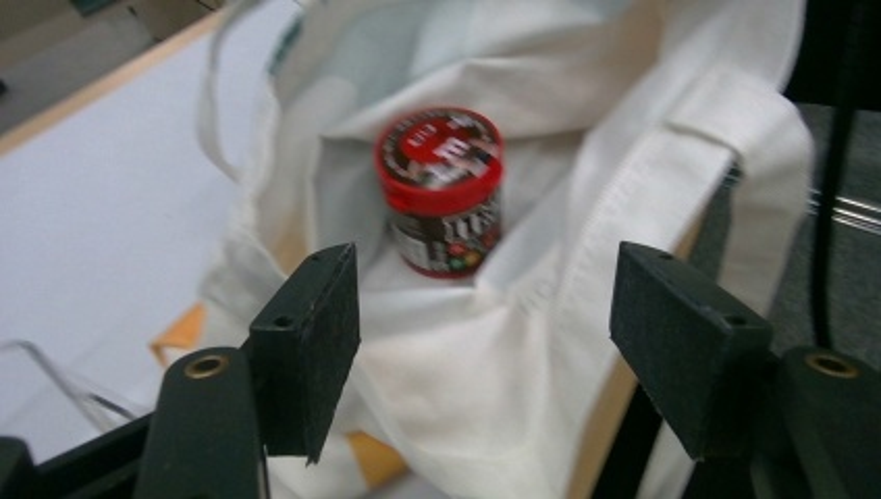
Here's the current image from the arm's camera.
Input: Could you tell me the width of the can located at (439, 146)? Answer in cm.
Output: 5.6 centimeters.
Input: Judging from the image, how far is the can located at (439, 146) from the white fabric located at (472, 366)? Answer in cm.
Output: 10.5 centimeters.
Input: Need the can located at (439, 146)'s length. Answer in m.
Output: 0.090 meters.
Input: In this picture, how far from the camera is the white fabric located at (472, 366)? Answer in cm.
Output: 19.3 centimeters.
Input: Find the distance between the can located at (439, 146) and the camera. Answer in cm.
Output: 22.0 centimeters.
